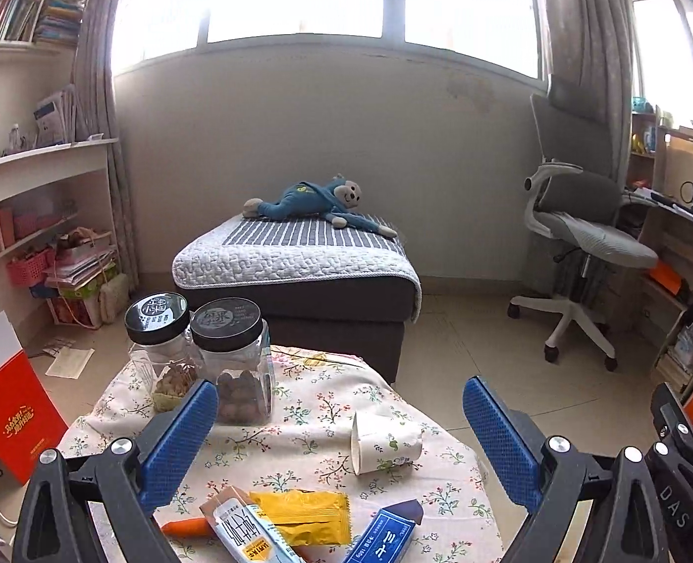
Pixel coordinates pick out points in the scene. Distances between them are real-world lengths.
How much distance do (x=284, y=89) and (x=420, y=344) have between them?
1.072 meters

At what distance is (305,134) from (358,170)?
252 millimetres

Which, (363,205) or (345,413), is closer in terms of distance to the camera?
(345,413)

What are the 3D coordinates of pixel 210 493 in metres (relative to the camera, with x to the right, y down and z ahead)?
(-0.162, 0.252, 0.274)

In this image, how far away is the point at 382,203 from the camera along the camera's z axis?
1.207 m

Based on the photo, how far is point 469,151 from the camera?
44.26 inches

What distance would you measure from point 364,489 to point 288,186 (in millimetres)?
1084

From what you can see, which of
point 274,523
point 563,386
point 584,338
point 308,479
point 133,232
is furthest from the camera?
point 133,232

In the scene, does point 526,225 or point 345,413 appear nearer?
point 345,413

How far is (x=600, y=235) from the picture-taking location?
0.710 metres

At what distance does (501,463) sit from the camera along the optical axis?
0.076 m

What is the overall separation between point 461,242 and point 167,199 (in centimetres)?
130.5

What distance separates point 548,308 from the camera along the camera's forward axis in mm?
1121

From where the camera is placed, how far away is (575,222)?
2.799 feet

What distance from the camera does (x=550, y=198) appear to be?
990mm

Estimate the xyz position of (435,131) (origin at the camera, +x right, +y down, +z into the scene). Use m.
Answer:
(0.358, -0.607, 1.089)

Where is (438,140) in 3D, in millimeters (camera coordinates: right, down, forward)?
(369, -569, 1105)

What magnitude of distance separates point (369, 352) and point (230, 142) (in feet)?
3.100

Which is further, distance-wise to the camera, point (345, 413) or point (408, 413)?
point (408, 413)

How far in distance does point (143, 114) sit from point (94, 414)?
1.206 m

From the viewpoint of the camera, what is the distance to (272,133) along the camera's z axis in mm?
1060

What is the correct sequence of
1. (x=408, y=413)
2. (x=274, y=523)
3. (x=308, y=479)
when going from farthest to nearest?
(x=408, y=413), (x=308, y=479), (x=274, y=523)

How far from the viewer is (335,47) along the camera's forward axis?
36.66 inches
